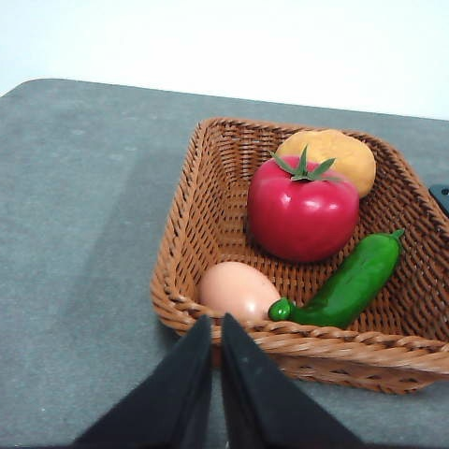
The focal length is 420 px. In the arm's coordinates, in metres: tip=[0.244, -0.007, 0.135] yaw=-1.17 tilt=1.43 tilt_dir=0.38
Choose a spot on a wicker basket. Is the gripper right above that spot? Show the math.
Wicker basket: pixel (192, 196)
Where the gripper would land: below the image
Error right in the image ≈ -0.013 m
Error up in the image ≈ 0.176 m
Image right, in the arm's axes = (cos(yaw), sin(yaw)) = (cos(-1.17), sin(-1.17)) = (0.390, -0.921)
Image up, in the arm's axes = (-sin(yaw), cos(yaw)) = (0.921, 0.390)
Move = error right × image right + error up × image up = -0.013 × (0.390, -0.921) + 0.176 × (0.921, 0.390) = (0.157, 0.081) m
Target = tip + move = (0.244, -0.007) + (0.157, 0.081) = (0.401, 0.074) m
Length of the move = √(0.157² + 0.081²) = 0.177 m
Lined up (within 0.02 m)? 0.177 ≥ 0.02, so no
